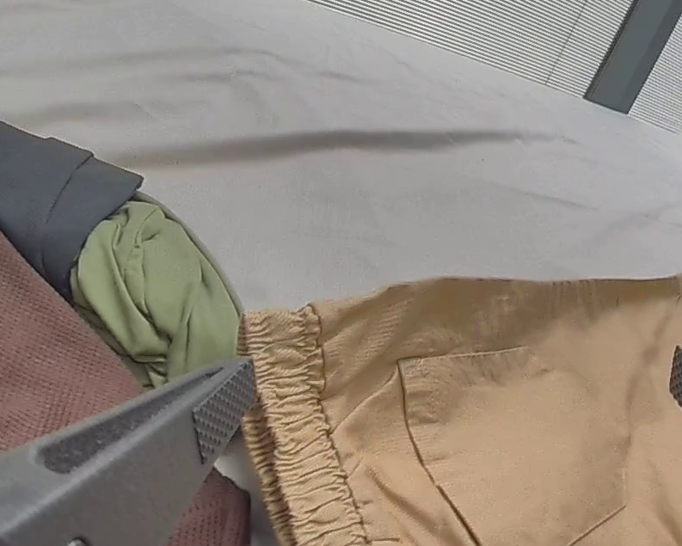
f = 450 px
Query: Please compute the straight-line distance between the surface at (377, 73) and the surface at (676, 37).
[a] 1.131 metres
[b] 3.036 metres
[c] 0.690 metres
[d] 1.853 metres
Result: a
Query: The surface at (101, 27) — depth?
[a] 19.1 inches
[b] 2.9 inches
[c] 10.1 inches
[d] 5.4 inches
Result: a
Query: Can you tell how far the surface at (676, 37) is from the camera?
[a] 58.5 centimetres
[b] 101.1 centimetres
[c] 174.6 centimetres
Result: b
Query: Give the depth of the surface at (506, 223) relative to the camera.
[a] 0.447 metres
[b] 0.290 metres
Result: a
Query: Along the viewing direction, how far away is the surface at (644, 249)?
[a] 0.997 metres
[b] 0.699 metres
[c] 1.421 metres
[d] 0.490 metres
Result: d
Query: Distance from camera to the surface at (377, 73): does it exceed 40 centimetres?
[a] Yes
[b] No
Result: a
